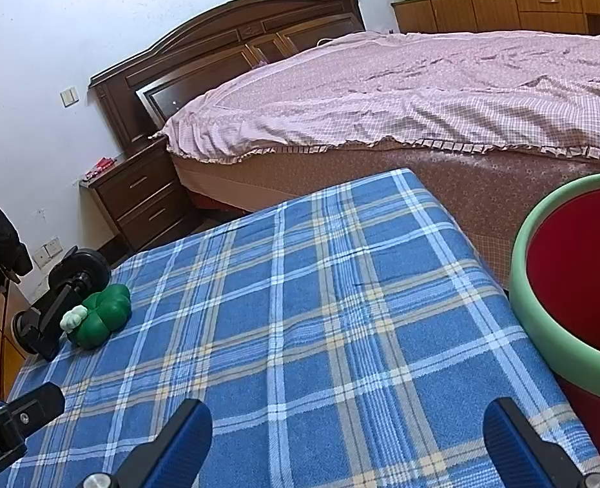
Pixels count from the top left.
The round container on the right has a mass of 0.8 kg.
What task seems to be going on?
Unclear; nothing is being handled yet.
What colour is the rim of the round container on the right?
Light green.
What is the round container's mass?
The round container's mass is 0.8 kg.
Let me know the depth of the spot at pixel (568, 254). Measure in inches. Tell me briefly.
Maybe 12.0 inches.
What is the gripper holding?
The gripper isn't holding anything.
